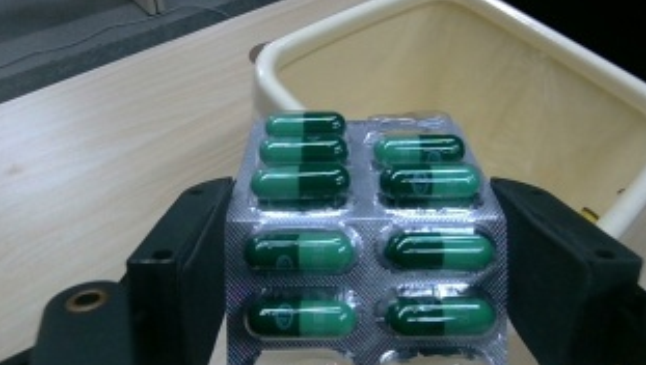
Q: Could you figure out which of pixel (615, 121) and pixel (632, 349) is farther away?
A: pixel (615, 121)
Q: Estimate how far from the lens pixel (314, 227) is. (Unit: cm) Leave out the unit.
A: 8.5
Q: For this image, determine the depth of pixel (136, 193). (Unit: cm) Leave out the unit.
A: 33.8
Q: Depth reading at pixel (561, 264), in cm? Leave out the unit.
A: 7.3
